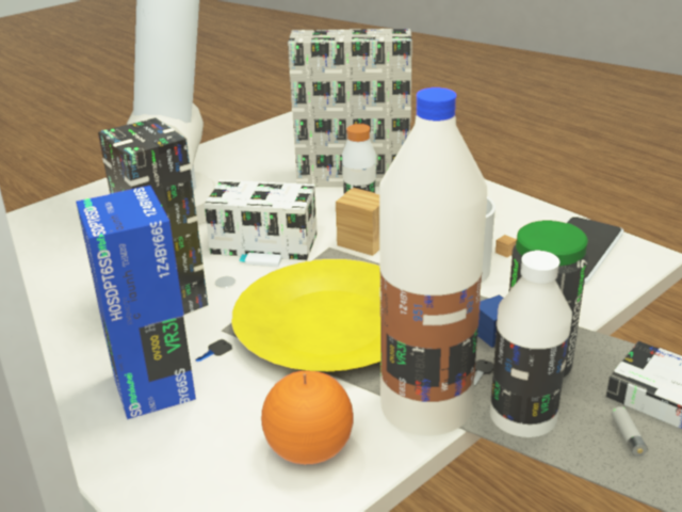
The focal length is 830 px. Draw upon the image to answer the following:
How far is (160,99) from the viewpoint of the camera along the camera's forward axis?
40.98 inches

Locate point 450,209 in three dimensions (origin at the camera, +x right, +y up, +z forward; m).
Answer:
(0.085, 0.036, 0.646)

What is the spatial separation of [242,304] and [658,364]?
0.436 metres

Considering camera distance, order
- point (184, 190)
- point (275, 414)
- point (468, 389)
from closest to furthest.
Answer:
point (275, 414)
point (468, 389)
point (184, 190)

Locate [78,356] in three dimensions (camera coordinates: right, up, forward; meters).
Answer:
(-0.278, -0.107, 0.885)

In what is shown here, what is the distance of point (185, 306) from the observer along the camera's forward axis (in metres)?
0.941

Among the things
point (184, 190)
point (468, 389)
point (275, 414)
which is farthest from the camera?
point (184, 190)

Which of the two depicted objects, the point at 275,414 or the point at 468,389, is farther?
the point at 468,389

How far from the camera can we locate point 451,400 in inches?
29.49

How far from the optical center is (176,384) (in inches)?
31.54

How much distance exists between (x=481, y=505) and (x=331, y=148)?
2.816 ft

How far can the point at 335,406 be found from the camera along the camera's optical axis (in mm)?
710

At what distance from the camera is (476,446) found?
1.803 m

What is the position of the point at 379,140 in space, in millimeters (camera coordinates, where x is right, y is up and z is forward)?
(55, 163, 1173)

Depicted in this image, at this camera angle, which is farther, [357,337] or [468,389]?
[357,337]

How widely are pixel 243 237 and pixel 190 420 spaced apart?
11.90 inches

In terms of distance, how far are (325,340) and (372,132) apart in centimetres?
38.9

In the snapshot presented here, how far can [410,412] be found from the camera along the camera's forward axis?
756 mm

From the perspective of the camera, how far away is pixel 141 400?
79.3cm

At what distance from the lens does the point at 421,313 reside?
697 mm

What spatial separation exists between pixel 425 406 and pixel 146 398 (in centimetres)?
26.5

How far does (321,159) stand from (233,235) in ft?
0.712
